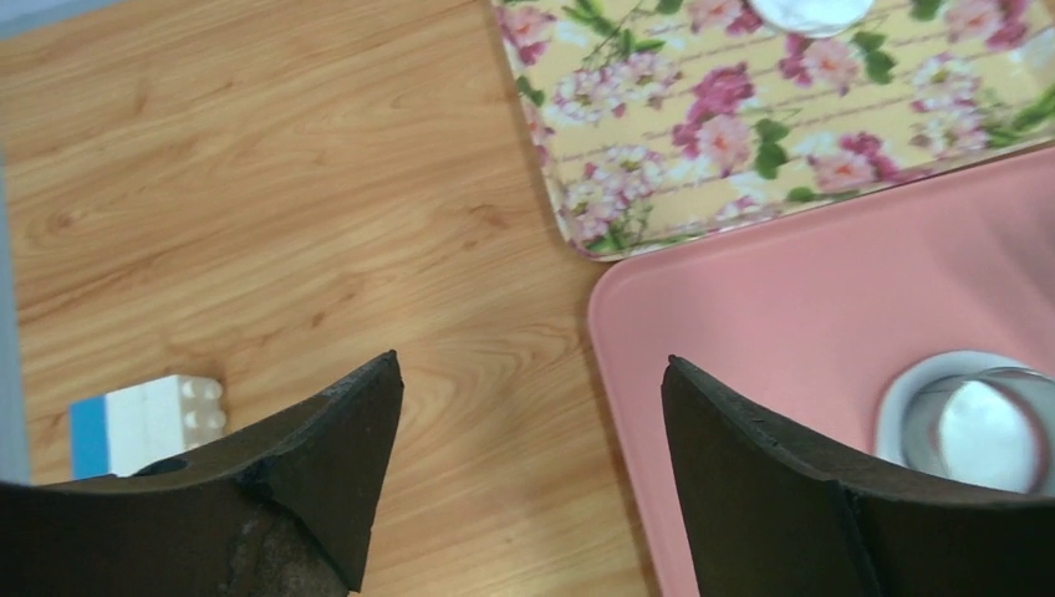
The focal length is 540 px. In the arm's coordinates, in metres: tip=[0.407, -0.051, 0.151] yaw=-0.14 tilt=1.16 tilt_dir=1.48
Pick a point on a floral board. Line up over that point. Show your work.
Floral board: at (715, 123)
Going straight down, the gripper lands at: (564, 407)
Error right in the picture: about 0.089 m
Error up in the picture: about 0.161 m
Picture right, in the arm's axes = (cos(yaw), sin(yaw)) = (cos(-0.14), sin(-0.14)) = (0.990, -0.140)
Picture up, in the arm's axes = (-sin(yaw), cos(yaw)) = (0.140, 0.990)
Move = error right * picture right + error up * picture up = 0.089 * (0.990, -0.140) + 0.161 * (0.140, 0.990) = (0.111, 0.147) m
Goal = tip + move = (0.407, -0.051) + (0.111, 0.147) = (0.518, 0.096) m
Distance to move = sqrt(0.111^2 + 0.147^2) = 0.184 m
Lined up before the move (within 0.02 m)? 0.184 >= 0.02, so no
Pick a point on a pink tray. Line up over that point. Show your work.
Pink tray: at (804, 304)
Going straight down, the gripper lands at: (564, 407)
Error right in the picture: about 0.129 m
Error up in the picture: about 0.053 m
Picture right, in the arm's axes = (cos(yaw), sin(yaw)) = (cos(-0.14), sin(-0.14)) = (0.990, -0.140)
Picture up, in the arm's axes = (-sin(yaw), cos(yaw)) = (0.140, 0.990)
Move = error right * picture right + error up * picture up = 0.129 * (0.990, -0.140) + 0.053 * (0.140, 0.990) = (0.135, 0.034) m
Goal = tip + move = (0.407, -0.051) + (0.135, 0.034) = (0.542, -0.017) m
Distance to move = sqrt(0.135^2 + 0.034^2) = 0.139 m
Lined up before the move (within 0.02 m)? 0.139 >= 0.02, so no
